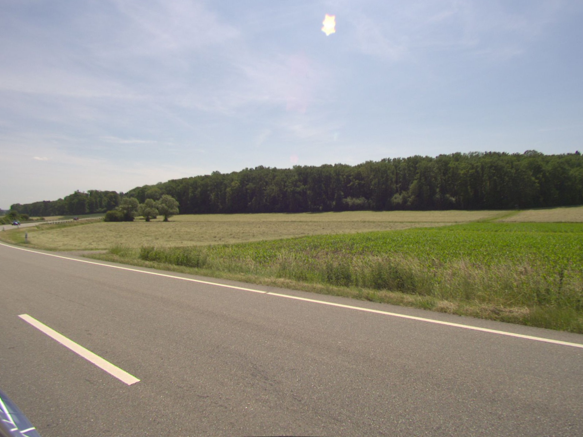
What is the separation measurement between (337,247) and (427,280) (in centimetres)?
1650

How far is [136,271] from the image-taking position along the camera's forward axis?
37.9 ft

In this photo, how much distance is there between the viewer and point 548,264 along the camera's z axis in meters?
16.0

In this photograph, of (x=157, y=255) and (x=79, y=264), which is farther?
(x=157, y=255)

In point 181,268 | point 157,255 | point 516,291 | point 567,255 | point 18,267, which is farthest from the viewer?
point 567,255

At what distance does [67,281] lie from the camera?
9587 mm

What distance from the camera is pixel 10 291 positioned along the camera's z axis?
323 inches

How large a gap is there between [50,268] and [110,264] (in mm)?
1897

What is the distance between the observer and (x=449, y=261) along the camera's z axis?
57.2 feet

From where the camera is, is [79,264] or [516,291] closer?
[516,291]

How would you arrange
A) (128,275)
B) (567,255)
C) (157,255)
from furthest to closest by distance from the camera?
(567,255), (157,255), (128,275)

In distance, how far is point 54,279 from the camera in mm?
9861

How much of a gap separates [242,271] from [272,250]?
41.2ft

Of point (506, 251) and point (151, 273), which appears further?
point (506, 251)

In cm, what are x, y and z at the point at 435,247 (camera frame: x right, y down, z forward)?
(940, 185, 2382)

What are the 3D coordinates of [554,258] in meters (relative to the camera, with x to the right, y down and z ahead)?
(12.60, 1.88, 17.65)

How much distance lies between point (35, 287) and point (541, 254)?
68.7 ft

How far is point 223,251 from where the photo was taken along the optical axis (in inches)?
976

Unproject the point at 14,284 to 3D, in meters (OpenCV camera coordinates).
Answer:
(-6.99, 1.62, 9.06)

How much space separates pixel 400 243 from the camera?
27196mm

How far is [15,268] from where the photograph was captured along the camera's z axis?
42.6 ft

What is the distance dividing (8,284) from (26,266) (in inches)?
209

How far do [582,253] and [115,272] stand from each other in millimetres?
21967
